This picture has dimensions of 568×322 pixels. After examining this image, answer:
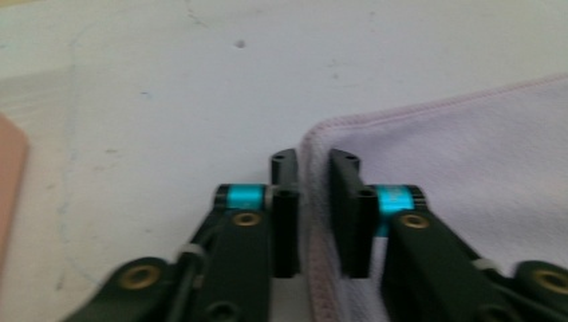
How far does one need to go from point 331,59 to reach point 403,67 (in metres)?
0.038

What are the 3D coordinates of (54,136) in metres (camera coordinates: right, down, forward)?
(-0.108, -0.012, 0.135)

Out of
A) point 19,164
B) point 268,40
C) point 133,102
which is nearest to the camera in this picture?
point 19,164

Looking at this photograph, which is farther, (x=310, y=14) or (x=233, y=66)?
(x=310, y=14)

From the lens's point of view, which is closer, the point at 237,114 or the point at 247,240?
the point at 247,240

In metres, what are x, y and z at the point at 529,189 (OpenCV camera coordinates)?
(0.098, 0.011, 0.115)

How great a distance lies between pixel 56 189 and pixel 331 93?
0.129 meters

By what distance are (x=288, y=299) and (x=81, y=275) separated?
2.97 inches

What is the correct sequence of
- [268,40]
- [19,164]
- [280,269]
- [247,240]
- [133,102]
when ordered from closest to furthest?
1. [247,240]
2. [280,269]
3. [19,164]
4. [133,102]
5. [268,40]

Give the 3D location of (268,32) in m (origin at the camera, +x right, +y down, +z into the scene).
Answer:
(-0.009, -0.076, 0.173)

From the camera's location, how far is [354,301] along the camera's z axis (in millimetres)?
81

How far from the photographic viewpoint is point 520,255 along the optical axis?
10.2 cm

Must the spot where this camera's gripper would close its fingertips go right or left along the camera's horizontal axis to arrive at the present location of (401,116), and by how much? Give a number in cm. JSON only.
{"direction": "right", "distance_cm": 4.5}

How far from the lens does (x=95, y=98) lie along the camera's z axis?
147 mm

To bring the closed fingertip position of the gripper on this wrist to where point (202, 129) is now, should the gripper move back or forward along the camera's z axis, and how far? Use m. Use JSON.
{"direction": "forward", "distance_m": 0.021}

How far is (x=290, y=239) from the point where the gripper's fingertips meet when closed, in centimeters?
3.8

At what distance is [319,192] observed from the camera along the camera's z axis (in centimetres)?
9.7

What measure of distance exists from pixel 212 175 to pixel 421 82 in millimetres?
113

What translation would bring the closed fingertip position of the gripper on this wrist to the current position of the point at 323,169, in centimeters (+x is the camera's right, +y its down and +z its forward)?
(0.4, -0.4, -1.3)

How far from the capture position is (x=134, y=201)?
0.116m

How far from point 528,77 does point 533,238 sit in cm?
9.1

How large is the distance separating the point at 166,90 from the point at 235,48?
0.150 ft

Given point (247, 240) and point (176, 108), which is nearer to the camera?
point (247, 240)

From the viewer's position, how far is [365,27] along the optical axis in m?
0.174

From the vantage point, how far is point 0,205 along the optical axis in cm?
10.6

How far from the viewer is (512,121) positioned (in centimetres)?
13.4

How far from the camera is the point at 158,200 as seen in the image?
116 mm
